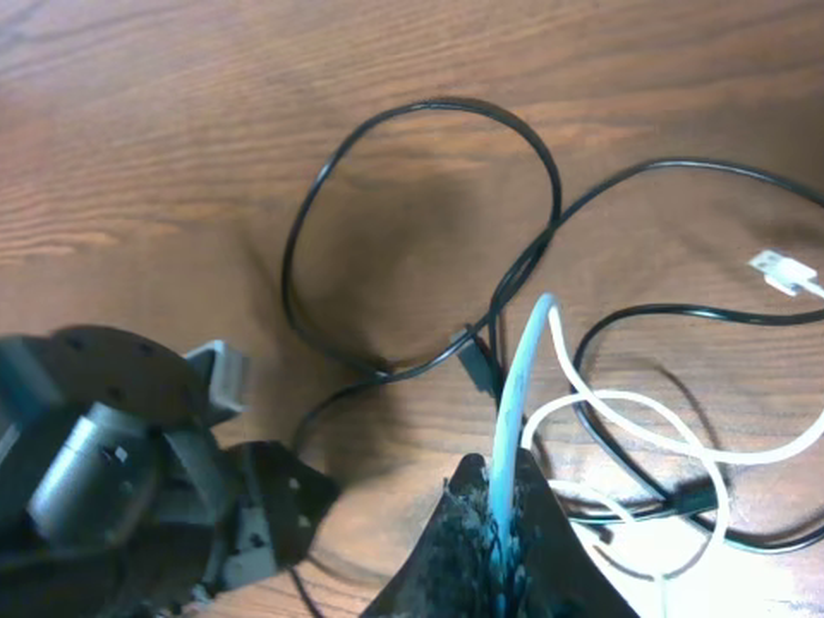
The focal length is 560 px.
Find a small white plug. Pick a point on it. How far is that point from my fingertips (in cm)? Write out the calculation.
Where the fingertips would meet: pixel (483, 511), depth ~ 9.5 cm
Small white plug: pixel (785, 272), depth ~ 27.4 cm
Ahead = object depth - fingertip depth = 27.4 - 9.5 = 17.9 cm
Right of the fingertips ~ 14.9 cm
Down from the fingertips ~ -5.2 cm
Straight-line distance = sqrt(ahead**2 + right**2 + down**2) = sqrt(17.9**2 + 14.9**2 + (-5.2)**2) = 23.9 cm
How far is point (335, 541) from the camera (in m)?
0.36
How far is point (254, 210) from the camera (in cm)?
41.9
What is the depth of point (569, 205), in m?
0.32
